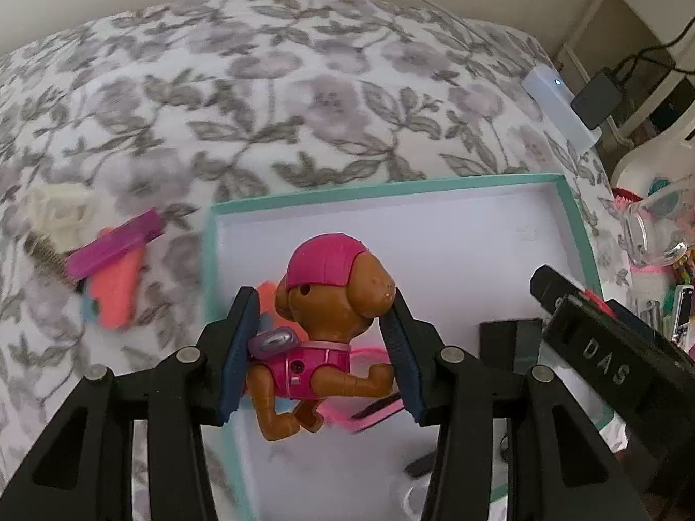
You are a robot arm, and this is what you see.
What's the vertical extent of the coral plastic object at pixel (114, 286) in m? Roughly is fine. It's 0.02 m tall.
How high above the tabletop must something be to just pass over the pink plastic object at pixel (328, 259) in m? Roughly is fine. It reaches 0.11 m.
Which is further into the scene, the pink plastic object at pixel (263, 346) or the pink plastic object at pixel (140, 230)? The pink plastic object at pixel (140, 230) is more distant.
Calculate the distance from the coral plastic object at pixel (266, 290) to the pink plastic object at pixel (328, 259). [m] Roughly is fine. Approximately 0.09 m.
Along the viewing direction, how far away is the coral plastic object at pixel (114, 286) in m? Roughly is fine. Depth: 0.18 m.
